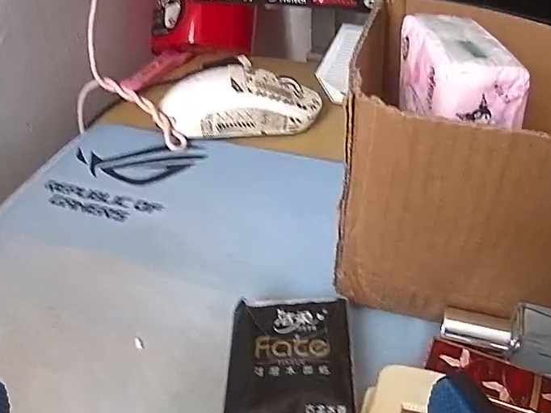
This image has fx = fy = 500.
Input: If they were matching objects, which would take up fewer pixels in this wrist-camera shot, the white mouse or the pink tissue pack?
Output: the white mouse
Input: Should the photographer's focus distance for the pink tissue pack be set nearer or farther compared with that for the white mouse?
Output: nearer
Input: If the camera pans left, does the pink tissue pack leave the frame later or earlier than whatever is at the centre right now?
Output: earlier
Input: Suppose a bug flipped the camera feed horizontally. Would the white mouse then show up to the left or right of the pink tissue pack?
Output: right
